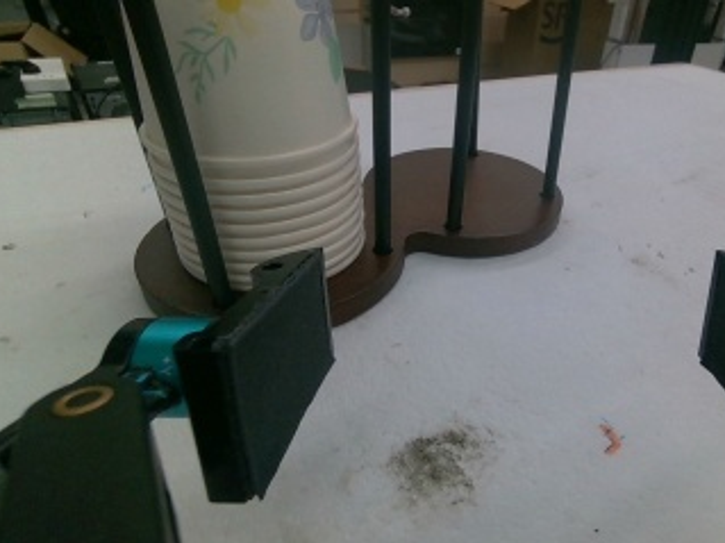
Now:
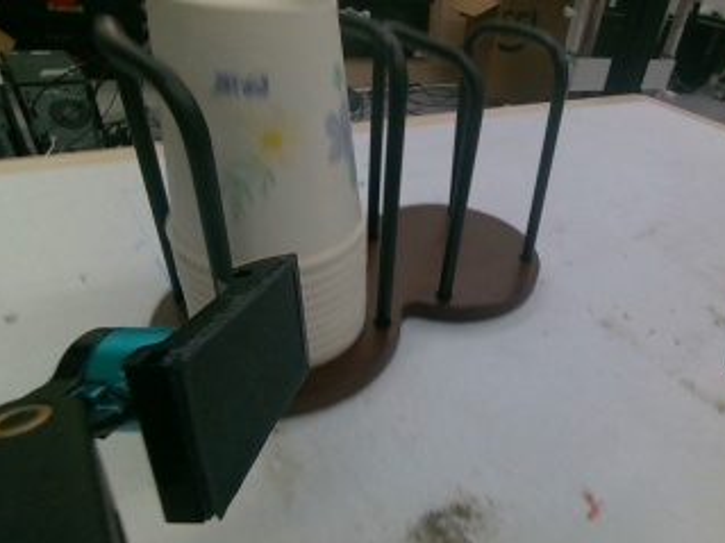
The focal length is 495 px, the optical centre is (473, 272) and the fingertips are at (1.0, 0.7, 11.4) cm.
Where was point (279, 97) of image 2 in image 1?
out of view
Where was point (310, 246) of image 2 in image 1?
[287, 139]
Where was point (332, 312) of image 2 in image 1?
[318, 223]
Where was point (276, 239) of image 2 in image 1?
[246, 127]
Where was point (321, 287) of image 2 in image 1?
[302, 189]
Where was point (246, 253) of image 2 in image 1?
[213, 144]
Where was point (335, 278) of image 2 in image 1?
[319, 180]
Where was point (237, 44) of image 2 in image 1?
out of view
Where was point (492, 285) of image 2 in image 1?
[507, 219]
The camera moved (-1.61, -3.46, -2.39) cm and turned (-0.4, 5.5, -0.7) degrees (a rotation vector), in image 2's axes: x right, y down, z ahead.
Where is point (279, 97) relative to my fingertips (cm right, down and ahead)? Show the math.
Same point in image 1: out of view, so can't triangulate
Depth: about 14.3 cm
Right of the camera = (x - centre x) * depth / focal length = (279 - 473) * 14.3 / 495 = -5.6 cm
Down from the camera = (y - centre y) * depth / focal length = (97 - 272) * 14.3 / 495 = -5.1 cm
Offset = (right, down, depth) - fingertips = (-5.6, -5.1, 14.3) - (1.0, 0.7, 11.4) = (-6.6, -5.8, 2.9) cm
If I closed now, would that point be between the fingertips? no
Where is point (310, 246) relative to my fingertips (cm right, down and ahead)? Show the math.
Same point in image 1: (287, 139)
Lens distortion: small
Without the rotation = (287, 139) rotated by (0.4, -5.5, 0.7) degrees = (232, 127)
Shift in y = 127 - 246 = -119 px
Pixels from centre = 127 - 272 = -145 px
Depth = (focal length * move down - pixels from centre * move ahead) / shift = (495 * (-3.46) - (-145) * (-2.39)) / (-119) = (-1712.7 - 346.55) / (-119) = -2059.25 / (-119) = 17.3 cm
Right of the camera = (x - centre x) * depth / focal length = (310 - 473) * 17.3 / 495 = -5.7 cm
Down from the camera = (y - centre y) * depth / focal length = (246 - 272) * 17.3 / 495 = -0.9 cm
Offset = (right, down, depth) - fingertips = (-5.7, -0.9, 17.3) - (1.0, 0.7, 11.4) = (-6.7, -1.6, 5.9) cm
If I closed now, would that point be between the fingertips? no
